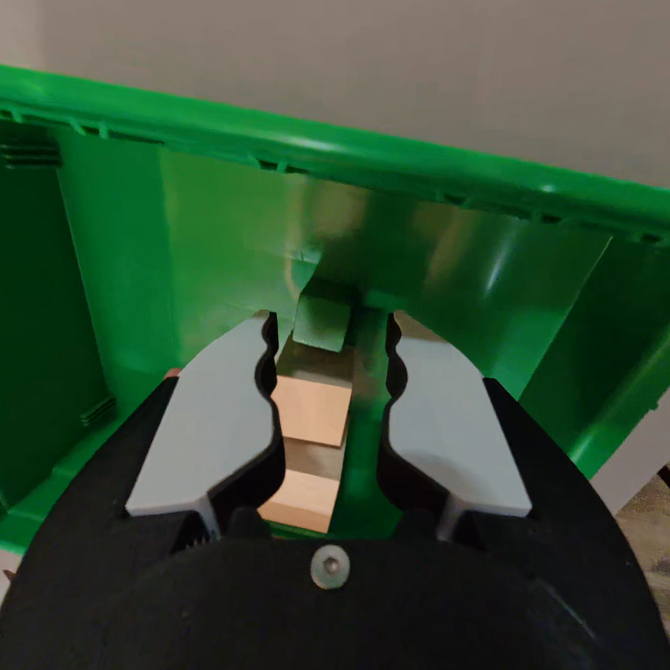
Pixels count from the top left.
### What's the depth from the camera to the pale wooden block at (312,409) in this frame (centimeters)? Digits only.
16.2

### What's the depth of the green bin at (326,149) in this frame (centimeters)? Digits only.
5.8

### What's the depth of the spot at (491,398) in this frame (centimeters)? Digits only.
8.4

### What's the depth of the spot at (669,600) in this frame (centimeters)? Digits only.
140.2

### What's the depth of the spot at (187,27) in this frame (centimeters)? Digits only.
13.6

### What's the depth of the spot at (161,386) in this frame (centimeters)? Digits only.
9.0

